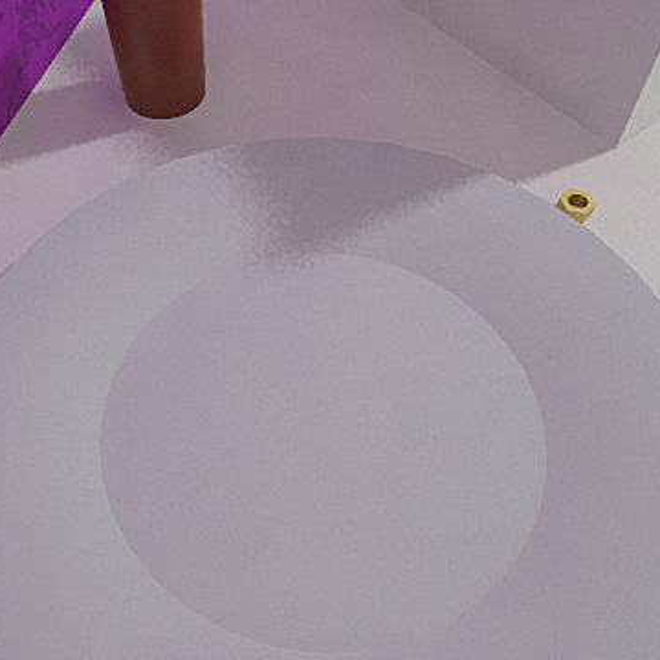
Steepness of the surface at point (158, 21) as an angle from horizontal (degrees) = 88
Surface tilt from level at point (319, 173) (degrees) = 7
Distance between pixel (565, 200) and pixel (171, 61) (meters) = 0.179
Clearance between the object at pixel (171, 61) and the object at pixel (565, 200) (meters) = 0.169
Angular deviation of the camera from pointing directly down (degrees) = 35
